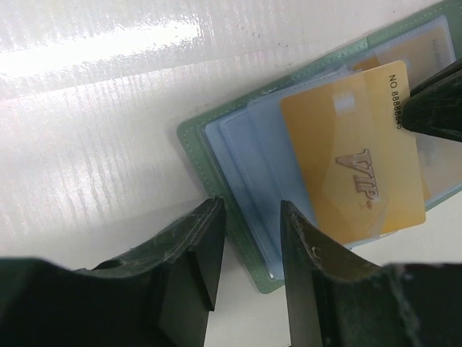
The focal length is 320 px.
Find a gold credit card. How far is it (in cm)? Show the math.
Location: (357, 157)
Edge pixels: (301, 174), (414, 140)
Span in the image = √((414 − 301)² + (174 − 140)²) = 118 px
True span ≈ 5.8 cm
Distance from the camera = focal length × true span ÷ span in the image = 320 × 5.8 ÷ 118 = 15.7 cm
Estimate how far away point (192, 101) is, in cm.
14.1
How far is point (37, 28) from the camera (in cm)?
12.0
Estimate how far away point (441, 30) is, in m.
0.162
